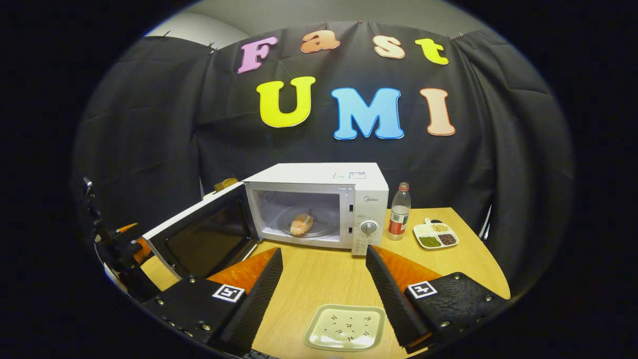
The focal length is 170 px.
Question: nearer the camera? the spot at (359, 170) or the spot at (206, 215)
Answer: The spot at (206, 215).

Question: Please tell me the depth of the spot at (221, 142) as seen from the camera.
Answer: 35.3in.

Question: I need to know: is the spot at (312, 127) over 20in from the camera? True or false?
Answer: True.

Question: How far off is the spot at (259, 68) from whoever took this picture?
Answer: 30.1in.

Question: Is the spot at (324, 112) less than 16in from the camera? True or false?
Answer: False.

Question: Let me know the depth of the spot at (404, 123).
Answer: 27.7in.

